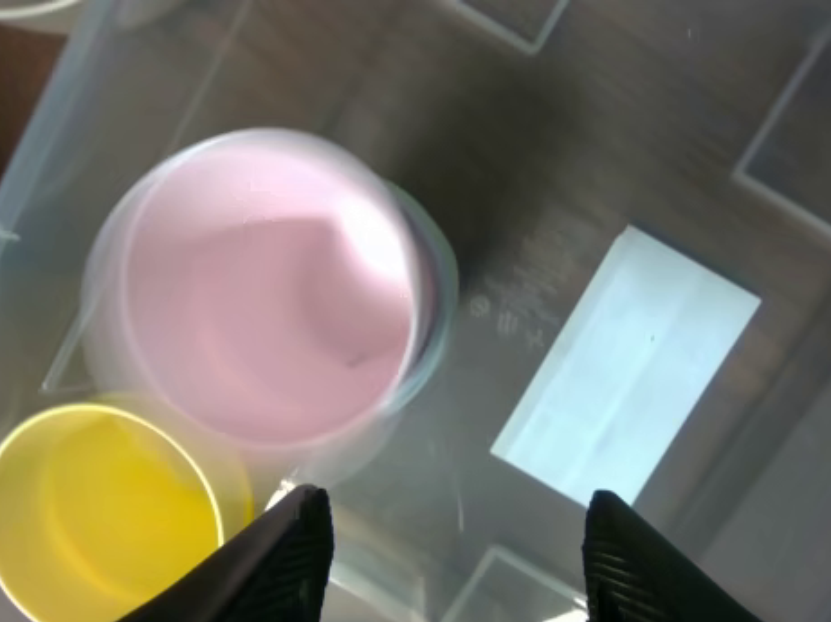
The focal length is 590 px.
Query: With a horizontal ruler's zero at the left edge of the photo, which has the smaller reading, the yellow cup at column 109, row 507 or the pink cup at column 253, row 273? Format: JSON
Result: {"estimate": "the yellow cup"}
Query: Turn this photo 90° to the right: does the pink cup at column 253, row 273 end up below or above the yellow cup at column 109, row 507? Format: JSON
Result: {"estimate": "below"}
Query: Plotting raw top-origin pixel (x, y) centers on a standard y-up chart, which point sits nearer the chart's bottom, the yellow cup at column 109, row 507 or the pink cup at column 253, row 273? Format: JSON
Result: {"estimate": "the pink cup"}
